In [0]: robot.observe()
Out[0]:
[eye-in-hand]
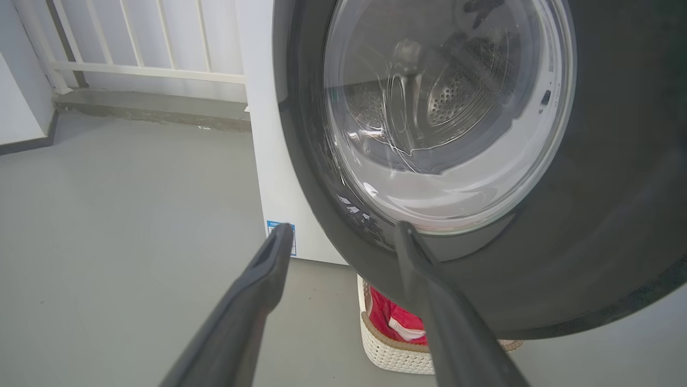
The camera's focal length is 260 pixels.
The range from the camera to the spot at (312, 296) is fifty-nine centimetres.
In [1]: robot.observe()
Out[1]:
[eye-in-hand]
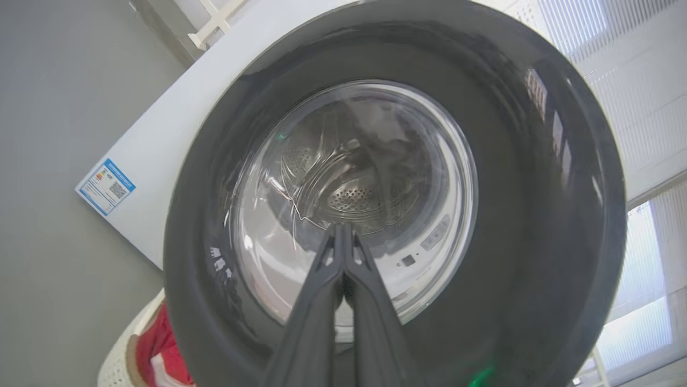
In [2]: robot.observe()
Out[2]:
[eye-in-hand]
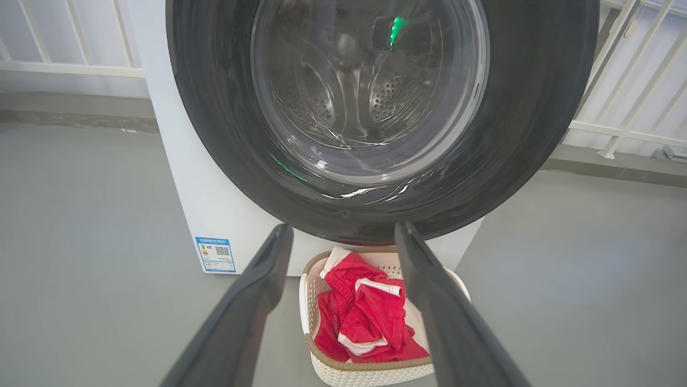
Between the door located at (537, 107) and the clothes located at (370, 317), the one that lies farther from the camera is the clothes.
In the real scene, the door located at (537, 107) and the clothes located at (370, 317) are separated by forty-two centimetres, point to point.
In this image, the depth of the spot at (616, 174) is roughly one hundred thirty-five centimetres.
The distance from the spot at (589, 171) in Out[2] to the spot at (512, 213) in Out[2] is seventy-four centimetres.
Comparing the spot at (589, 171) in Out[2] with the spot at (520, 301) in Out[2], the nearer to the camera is the spot at (520, 301) in Out[2].
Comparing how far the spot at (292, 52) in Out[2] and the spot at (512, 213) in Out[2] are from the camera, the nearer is the spot at (292, 52) in Out[2].
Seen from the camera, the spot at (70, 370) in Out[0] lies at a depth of forty centimetres.
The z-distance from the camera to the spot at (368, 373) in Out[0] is forty-eight centimetres.
